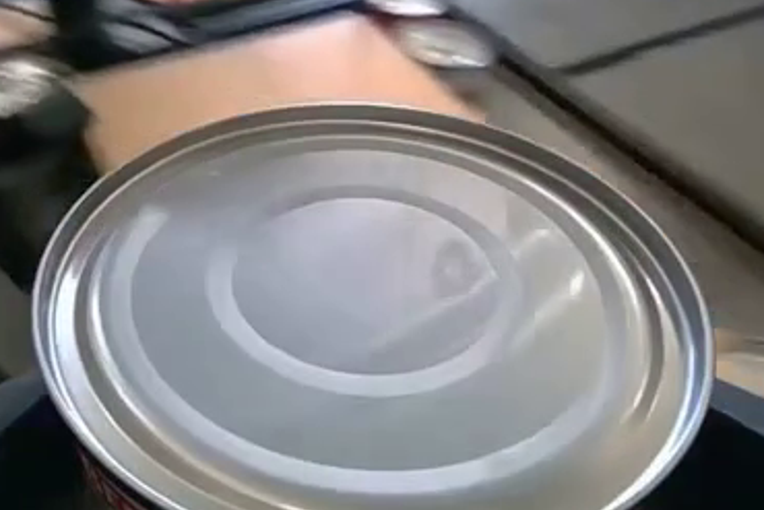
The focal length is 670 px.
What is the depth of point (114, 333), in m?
0.084
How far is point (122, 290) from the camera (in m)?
0.089
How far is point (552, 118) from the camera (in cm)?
62.8
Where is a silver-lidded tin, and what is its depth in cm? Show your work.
Position in the image: (374, 331)
Edge pixels: (46, 375), (711, 369)
Span in the image = sqrt((711 - 46)**2 + (375 - 369)**2) = 665 px
Actual span ~ 7.9 cm
Distance = focal length * actual span / span in the image = 670 * 7.9 / 665 = 8.0 cm
